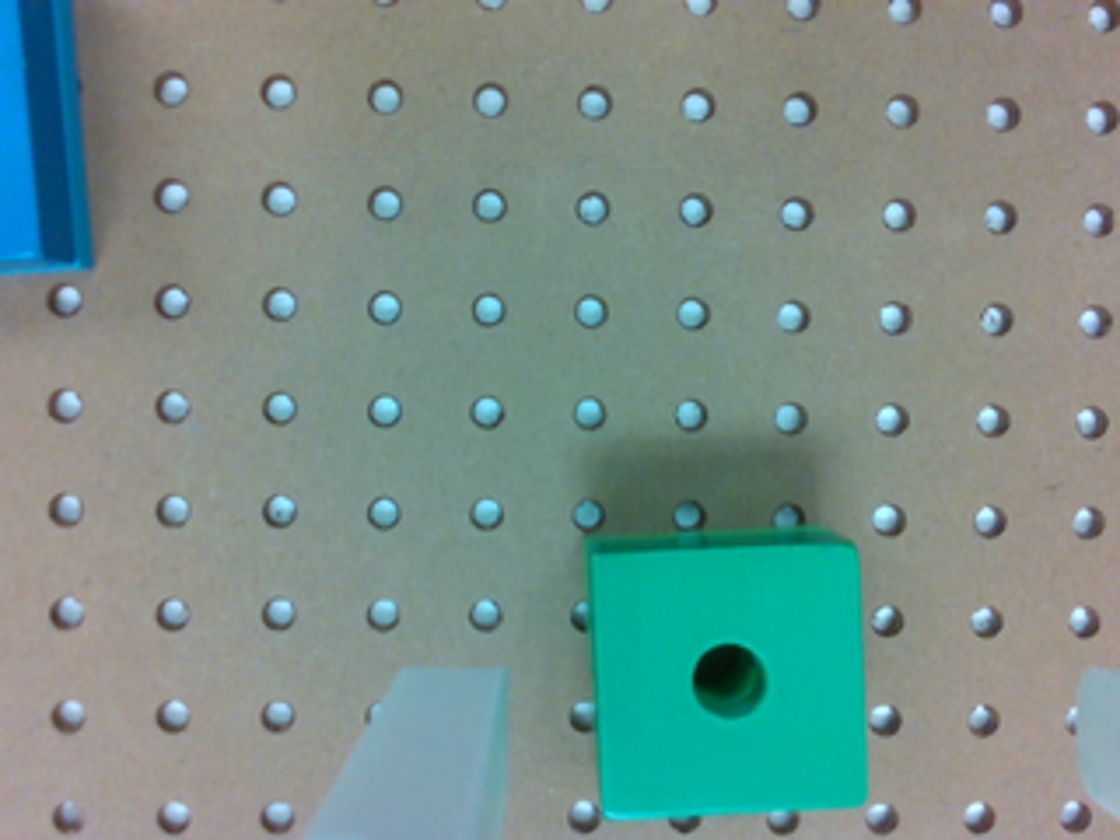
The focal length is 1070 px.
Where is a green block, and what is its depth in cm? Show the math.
Position in the image: (729, 635)
Edge pixels: (595, 679), (861, 666)
Size in pixels = sqrt((861 - 595)**2 + (679 - 666)**2) = 266 px
Actual size ~ 5.9 cm
Distance from the camera = focal length * actual size / size in pixels = 1070 * 5.9 / 266 = 23.7 cm
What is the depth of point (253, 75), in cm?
25.9
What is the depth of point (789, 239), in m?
0.27
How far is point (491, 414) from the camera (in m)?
0.27
